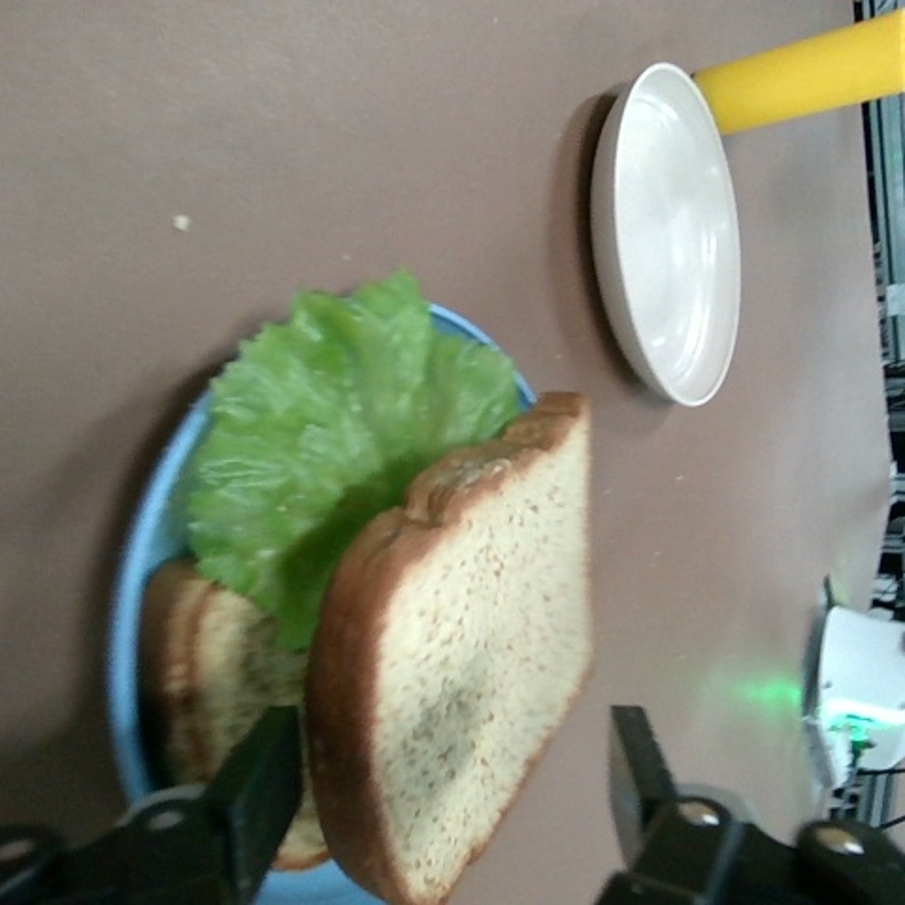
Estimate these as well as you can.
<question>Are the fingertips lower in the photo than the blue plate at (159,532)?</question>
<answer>yes</answer>
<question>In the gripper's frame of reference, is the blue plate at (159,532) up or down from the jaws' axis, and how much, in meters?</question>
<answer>0.042 meters up</answer>
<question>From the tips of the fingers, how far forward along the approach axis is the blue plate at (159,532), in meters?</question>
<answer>~0.023 meters</answer>
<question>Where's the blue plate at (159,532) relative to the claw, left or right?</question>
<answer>left</answer>
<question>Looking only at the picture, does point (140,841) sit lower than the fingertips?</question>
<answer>yes</answer>
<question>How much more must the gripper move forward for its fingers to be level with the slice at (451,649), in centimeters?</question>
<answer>~1.1 centimeters</answer>
